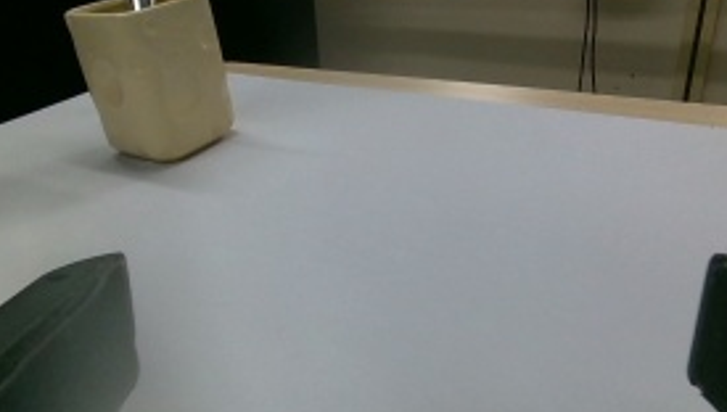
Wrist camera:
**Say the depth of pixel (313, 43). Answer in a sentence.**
Looking through the camera, pixel (313, 43) is about 1463 millimetres away.

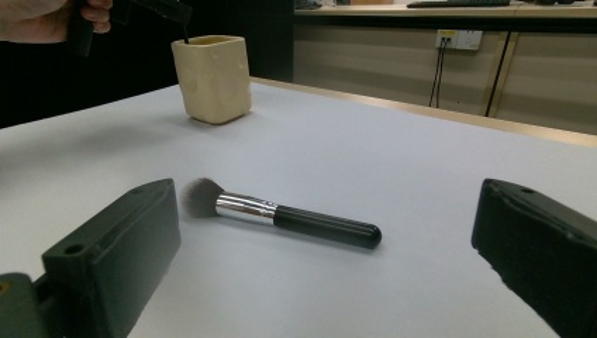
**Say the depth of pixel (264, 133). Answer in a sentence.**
Looking through the camera, pixel (264, 133) is about 405 millimetres away.

